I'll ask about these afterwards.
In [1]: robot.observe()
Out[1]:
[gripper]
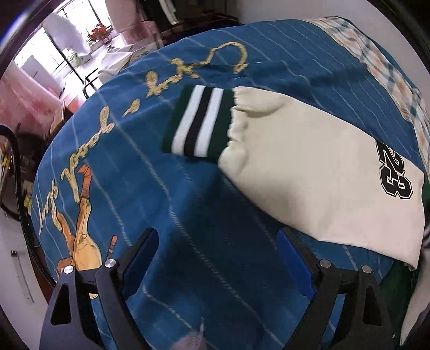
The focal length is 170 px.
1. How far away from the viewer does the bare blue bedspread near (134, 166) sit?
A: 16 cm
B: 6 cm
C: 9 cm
A
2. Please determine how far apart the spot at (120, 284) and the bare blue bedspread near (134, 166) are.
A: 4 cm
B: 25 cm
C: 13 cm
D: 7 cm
C
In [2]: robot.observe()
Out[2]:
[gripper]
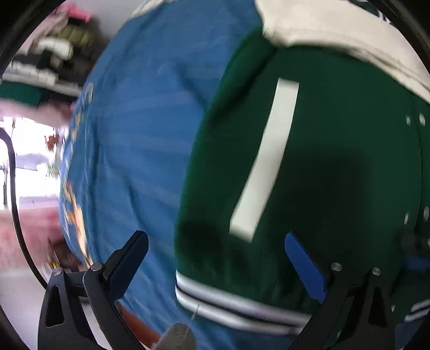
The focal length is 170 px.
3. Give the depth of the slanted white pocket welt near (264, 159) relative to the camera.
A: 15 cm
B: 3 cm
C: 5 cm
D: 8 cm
A
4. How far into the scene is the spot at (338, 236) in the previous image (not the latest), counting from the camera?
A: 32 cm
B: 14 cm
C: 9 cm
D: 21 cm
B
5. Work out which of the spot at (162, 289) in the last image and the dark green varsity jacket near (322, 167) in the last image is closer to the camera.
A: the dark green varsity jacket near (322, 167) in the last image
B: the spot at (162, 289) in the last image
A
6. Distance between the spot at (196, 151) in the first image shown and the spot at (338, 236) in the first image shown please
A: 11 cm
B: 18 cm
B
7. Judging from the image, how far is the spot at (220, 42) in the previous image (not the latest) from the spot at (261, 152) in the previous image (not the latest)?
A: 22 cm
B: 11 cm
A
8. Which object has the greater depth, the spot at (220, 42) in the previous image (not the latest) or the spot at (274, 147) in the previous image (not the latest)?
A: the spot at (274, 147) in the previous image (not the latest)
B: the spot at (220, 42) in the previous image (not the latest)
B
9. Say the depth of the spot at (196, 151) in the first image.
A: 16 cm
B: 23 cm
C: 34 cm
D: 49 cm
A
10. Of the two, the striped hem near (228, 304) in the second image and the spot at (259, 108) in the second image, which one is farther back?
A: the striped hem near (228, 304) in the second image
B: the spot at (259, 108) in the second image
B
